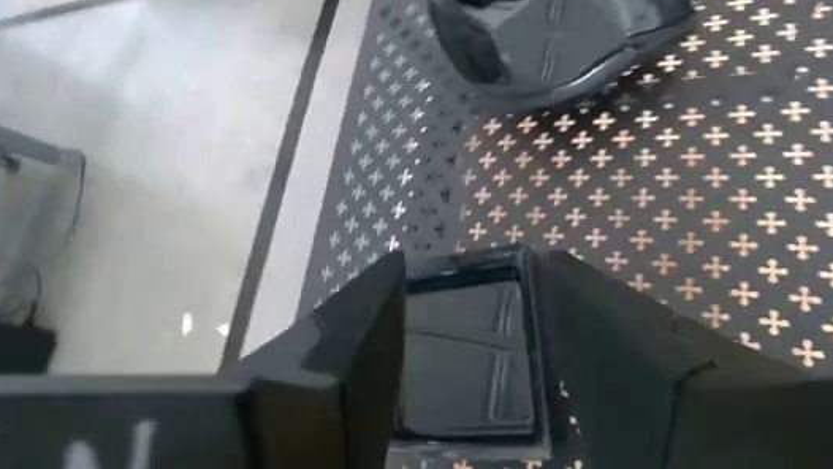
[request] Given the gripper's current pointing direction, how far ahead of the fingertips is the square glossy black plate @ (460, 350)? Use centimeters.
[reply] 5.2 centimeters
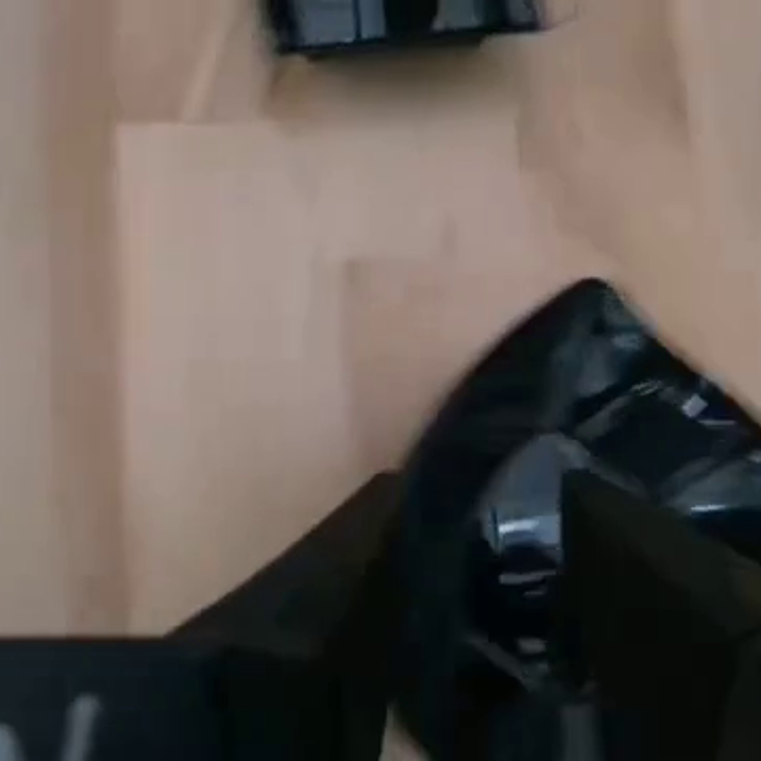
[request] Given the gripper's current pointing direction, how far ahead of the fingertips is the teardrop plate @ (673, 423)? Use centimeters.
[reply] 2.0 centimeters
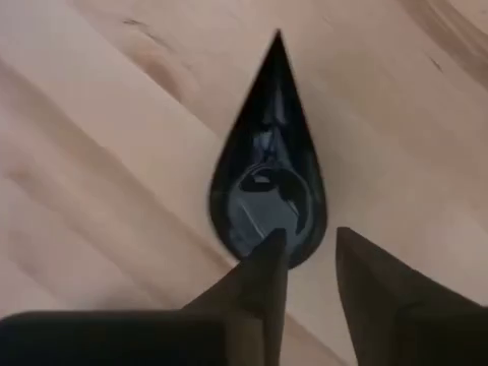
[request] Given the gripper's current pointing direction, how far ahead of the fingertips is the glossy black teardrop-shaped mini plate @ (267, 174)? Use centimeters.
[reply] 2.7 centimeters
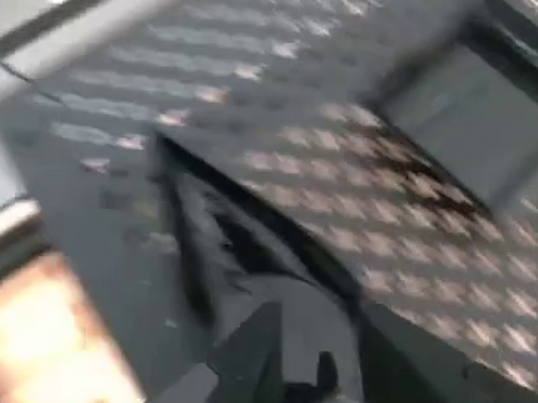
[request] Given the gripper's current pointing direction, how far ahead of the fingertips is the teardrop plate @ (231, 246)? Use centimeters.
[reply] 4.6 centimeters
